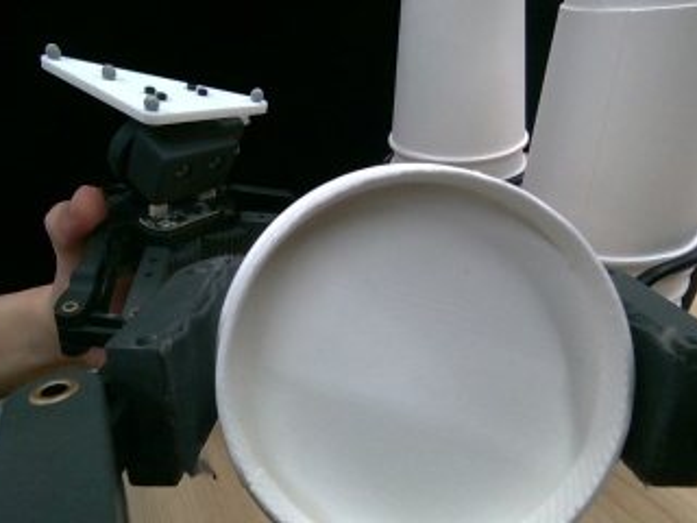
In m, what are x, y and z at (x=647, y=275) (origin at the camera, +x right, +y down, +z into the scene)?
(0.126, 0.006, 0.196)

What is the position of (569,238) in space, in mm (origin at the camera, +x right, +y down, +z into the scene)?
(36, -4, 76)

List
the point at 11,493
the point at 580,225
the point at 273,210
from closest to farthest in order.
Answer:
the point at 11,493 → the point at 580,225 → the point at 273,210

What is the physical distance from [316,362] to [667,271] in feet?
0.588

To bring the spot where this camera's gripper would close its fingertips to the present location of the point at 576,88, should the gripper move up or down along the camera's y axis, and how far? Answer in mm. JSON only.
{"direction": "up", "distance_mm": 77}

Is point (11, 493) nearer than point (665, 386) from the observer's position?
Yes

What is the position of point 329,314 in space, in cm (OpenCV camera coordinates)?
(-0.3, 0.9, 8.1)

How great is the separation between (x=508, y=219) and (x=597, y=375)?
30 mm

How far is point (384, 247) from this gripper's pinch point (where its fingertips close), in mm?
32

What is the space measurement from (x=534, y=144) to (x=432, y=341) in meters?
0.172

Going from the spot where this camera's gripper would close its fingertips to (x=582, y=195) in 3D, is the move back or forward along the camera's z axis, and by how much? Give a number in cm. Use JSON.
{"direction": "forward", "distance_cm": 8.9}

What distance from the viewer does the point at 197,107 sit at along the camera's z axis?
189mm

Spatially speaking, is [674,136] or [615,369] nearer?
[615,369]

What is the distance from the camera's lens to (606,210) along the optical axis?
19.7 cm

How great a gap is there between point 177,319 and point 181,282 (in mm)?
13

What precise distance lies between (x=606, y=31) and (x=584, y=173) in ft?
0.178

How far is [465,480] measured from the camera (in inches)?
3.14

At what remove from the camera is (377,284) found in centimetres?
8.2

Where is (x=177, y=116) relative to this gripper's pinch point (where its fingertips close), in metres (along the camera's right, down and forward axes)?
(-0.076, -0.062, 0.070)

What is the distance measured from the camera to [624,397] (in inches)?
2.95

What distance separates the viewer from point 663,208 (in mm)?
193

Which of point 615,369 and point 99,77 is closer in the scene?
point 615,369

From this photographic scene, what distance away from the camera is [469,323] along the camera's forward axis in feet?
0.266

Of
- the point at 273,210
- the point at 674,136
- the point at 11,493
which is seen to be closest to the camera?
the point at 11,493

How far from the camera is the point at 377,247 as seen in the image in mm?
82

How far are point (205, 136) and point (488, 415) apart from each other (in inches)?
6.63

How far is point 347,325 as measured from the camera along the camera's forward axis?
81mm
